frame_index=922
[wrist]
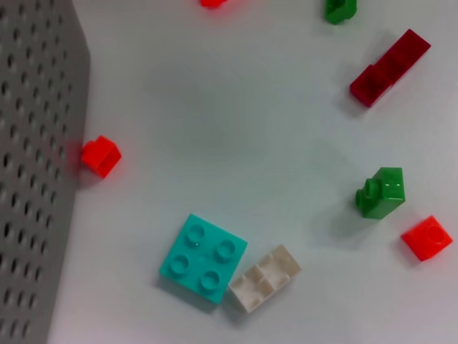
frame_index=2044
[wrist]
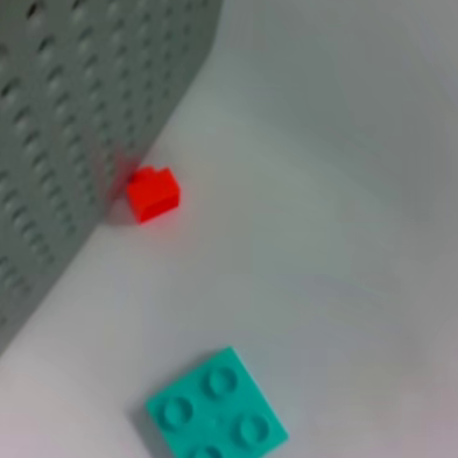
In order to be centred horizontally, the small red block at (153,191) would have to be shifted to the right.
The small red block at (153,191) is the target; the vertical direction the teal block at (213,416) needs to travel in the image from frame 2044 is up.
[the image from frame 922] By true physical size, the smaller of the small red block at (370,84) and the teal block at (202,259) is the small red block.
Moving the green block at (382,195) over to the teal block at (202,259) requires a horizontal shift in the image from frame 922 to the left.
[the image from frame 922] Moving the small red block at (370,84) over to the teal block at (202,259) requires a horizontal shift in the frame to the left.
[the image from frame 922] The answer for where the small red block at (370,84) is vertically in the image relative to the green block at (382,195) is up.
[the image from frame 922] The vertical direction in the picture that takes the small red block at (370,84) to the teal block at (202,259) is down.
